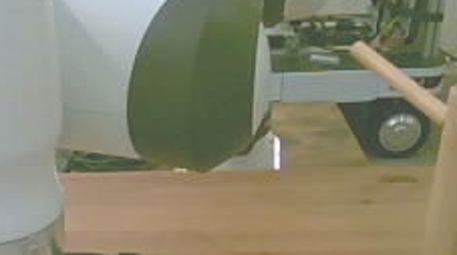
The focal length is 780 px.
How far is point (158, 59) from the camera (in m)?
0.38
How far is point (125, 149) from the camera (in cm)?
41.3
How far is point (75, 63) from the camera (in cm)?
39.0
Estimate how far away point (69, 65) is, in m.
0.39
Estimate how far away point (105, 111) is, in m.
0.39
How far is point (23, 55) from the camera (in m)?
0.33
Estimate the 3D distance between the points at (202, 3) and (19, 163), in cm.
12.2
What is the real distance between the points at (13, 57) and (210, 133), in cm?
11.0
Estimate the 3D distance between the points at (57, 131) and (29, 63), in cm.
4.2
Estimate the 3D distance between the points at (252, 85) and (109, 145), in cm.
8.1
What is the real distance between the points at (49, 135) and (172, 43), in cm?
7.6
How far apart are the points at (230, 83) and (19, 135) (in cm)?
10.8
